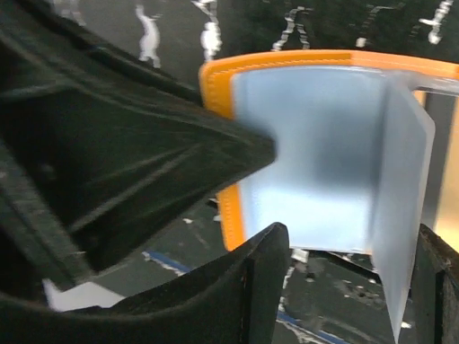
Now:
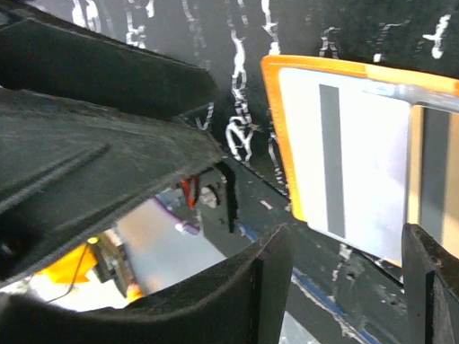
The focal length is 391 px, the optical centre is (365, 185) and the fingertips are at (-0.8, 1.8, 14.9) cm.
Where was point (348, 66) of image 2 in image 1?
[330, 51]
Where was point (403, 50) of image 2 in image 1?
[395, 35]
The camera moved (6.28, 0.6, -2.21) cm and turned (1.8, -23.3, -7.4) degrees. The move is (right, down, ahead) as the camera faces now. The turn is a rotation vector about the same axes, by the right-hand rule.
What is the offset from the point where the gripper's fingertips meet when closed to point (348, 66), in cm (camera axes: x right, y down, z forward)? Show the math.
Match in image 1: (330, 51)
Lens distortion: small
Without the rotation = (330, 51) rotated by (-1.8, 23.3, 7.4) degrees = (511, 65)
Shift in x = 511 − 348 = 163 px
Pixels from centre = 511 − 365 = 146 px
Depth = (focal length × move right − pixels from centre × move ahead) / shift = (391 × 6.28 − 146 × (-2.21)) / 163 = (2455.48 − (-322.66)) / 163 = 2778.14 / 163 = 17.0 cm
Right of the camera = (x − centre x) × depth / focal length = (348 − 365) × 17.0 / 391 = -0.7 cm
Down from the camera = (y − centre y) × depth / focal length = (66 − 185) × 17.0 / 391 = -5.2 cm
From the fingertips = (right, down, depth) − fingertips = (-0.7, -5.2, 17.0) − (-0.8, 1.8, 14.9) = (0.1, -7.0, 2.1) cm
Would the fingertips close on that exact spot? no
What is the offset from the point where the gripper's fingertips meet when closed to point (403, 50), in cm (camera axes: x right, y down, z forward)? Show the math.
Match in image 1: (395, 35)
Lens distortion: small
Without the rotation = (395, 35) rotated by (-1.8, 23.3, 7.4) degrees = (590, 47)
Shift in x = 590 − 403 = 187 px
Pixels from centre = 590 − 365 = 225 px
Depth = (focal length × move right − pixels from centre × move ahead) / shift = (391 × 6.28 − 225 × (-2.21)) / 187 = (2455.48 − (-497.25)) / 187 = 2952.73 / 187 = 15.8 cm
Right of the camera = (x − centre x) × depth / focal length = (403 − 365) × 15.8 / 391 = 1.5 cm
Down from the camera = (y − centre y) × depth / focal length = (50 − 185) × 15.8 / 391 = -5.5 cm
From the fingertips = (right, down, depth) − fingertips = (1.5, -5.5, 15.8) − (-0.8, 1.8, 14.9) = (2.3, -7.3, 0.9) cm
Would the fingertips close on that exact spot? no
